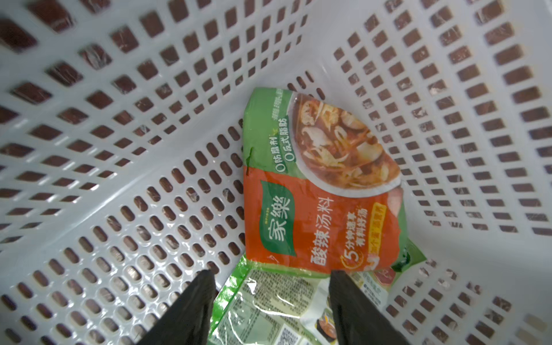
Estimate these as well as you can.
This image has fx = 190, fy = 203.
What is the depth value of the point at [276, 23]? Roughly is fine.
~11cm

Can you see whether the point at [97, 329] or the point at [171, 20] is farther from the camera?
the point at [97, 329]

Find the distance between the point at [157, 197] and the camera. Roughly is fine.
~13cm

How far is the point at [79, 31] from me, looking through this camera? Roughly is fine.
~6cm

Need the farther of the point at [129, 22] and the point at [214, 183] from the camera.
the point at [214, 183]

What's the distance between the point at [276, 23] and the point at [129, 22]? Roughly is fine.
~8cm

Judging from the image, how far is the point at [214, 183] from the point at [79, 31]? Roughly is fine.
~10cm

